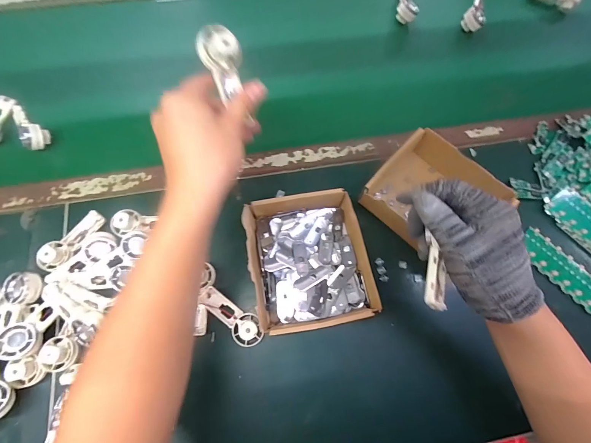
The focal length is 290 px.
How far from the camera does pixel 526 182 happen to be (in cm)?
45.3

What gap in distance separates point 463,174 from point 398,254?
0.153 m

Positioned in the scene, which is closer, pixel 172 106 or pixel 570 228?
pixel 172 106

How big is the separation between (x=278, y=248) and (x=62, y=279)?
0.913ft

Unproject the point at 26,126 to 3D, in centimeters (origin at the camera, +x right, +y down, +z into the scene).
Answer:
(-40.0, -14.1, 43.3)

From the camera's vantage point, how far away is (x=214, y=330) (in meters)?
0.382

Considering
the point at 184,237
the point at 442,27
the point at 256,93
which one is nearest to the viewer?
the point at 184,237

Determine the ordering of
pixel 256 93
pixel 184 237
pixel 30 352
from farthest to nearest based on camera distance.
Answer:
1. pixel 30 352
2. pixel 256 93
3. pixel 184 237

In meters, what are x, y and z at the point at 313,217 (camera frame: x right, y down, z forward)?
(0.026, -0.006, 0.427)

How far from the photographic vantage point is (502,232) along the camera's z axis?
24.9 centimetres

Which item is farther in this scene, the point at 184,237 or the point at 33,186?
the point at 33,186

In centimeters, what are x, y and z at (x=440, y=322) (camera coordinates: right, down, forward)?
(19.2, 13.4, 38.6)

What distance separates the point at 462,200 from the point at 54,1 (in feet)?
2.645

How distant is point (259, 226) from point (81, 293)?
9.33 inches

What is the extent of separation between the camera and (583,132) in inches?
18.38

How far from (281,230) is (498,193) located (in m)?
0.304

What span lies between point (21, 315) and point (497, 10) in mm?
940

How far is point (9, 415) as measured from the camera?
33.7 centimetres

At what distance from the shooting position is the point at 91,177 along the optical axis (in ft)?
1.465

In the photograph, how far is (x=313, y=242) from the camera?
41.5cm

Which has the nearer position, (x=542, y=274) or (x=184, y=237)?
(x=184, y=237)

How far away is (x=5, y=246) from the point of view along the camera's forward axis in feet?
1.320

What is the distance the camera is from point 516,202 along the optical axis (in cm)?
38.5
